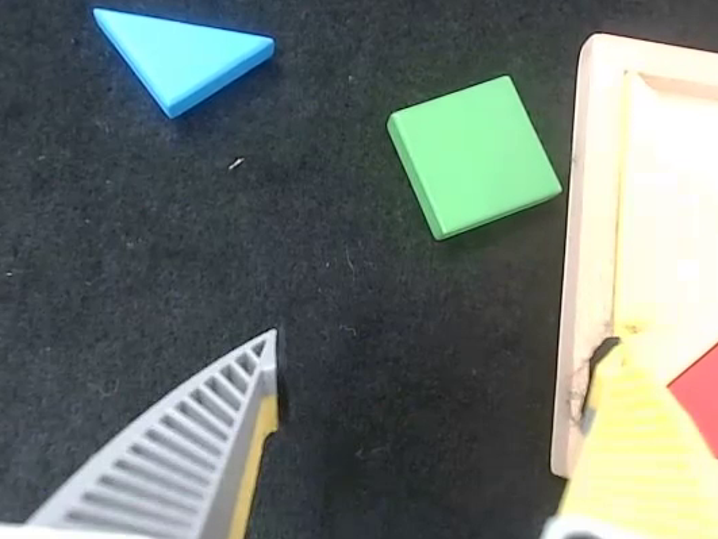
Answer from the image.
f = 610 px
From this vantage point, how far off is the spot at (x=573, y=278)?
About 6.5 in.
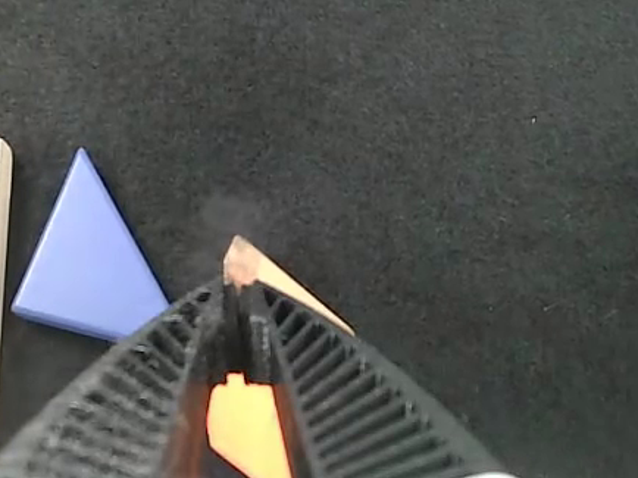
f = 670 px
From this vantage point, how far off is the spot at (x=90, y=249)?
About 6.7 in.
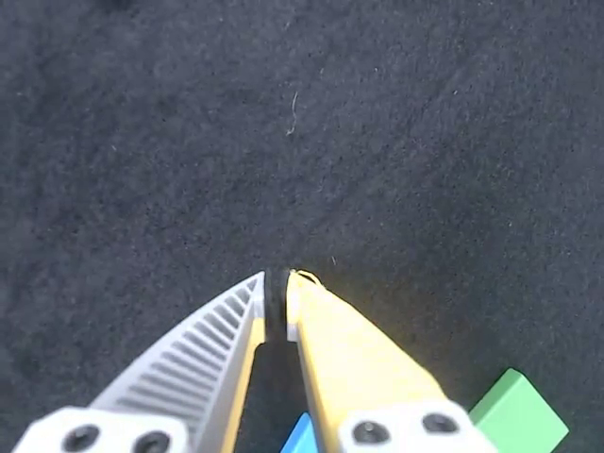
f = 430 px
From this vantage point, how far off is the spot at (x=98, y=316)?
About 5.3 in.
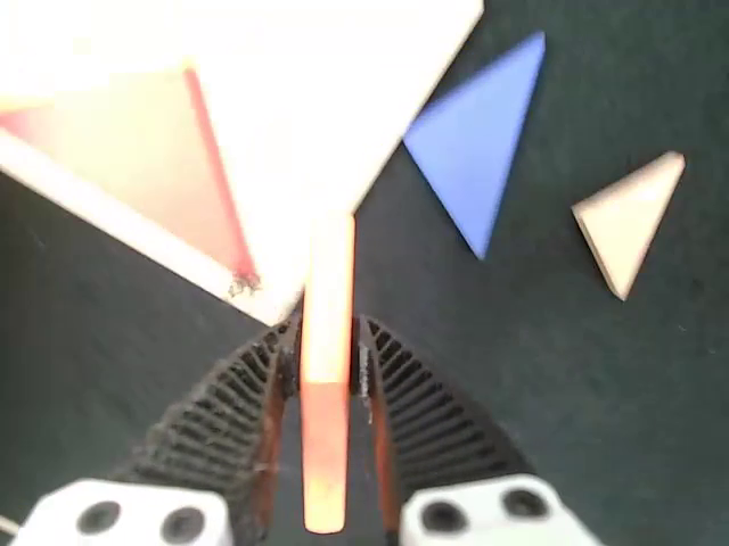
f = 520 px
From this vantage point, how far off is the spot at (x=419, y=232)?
About 7.2 in.
